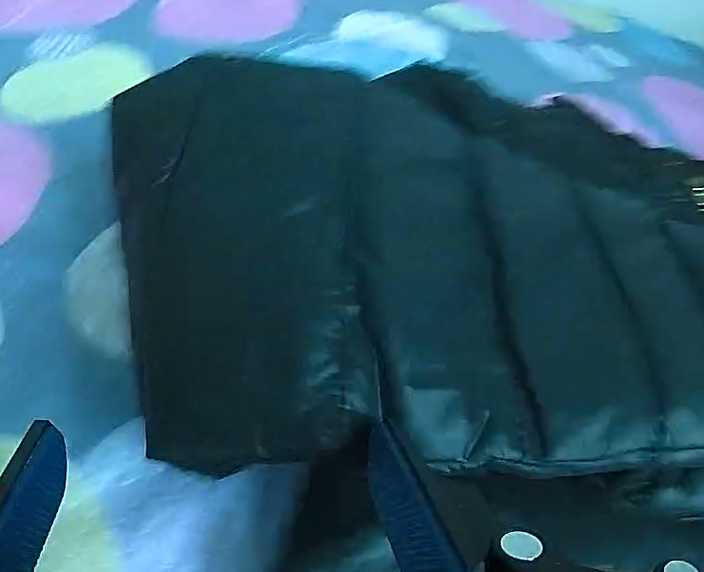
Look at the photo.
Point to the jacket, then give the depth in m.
column 551, row 299, 0.17 meters

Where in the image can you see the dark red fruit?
Not visible

